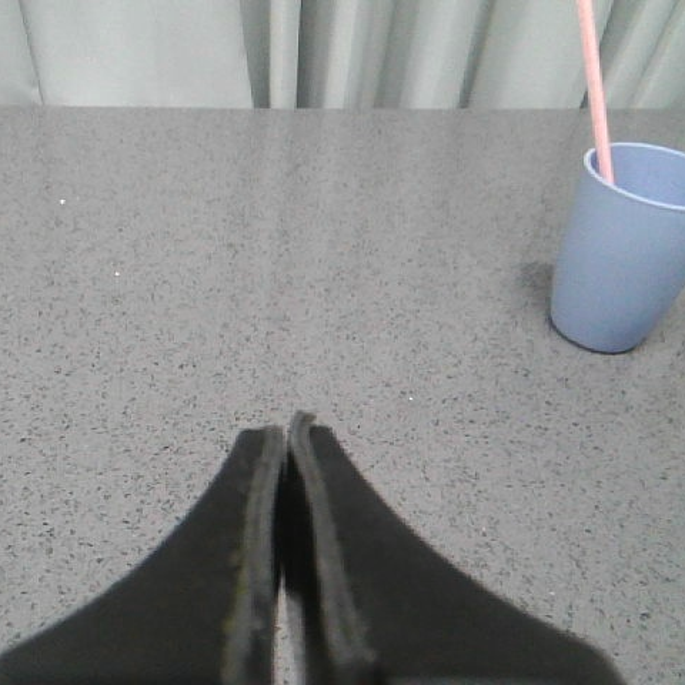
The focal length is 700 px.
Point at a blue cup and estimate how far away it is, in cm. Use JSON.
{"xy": [640, 234], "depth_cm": 35.9}
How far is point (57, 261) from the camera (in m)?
0.459
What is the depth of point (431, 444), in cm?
35.3
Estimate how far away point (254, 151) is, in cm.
61.0
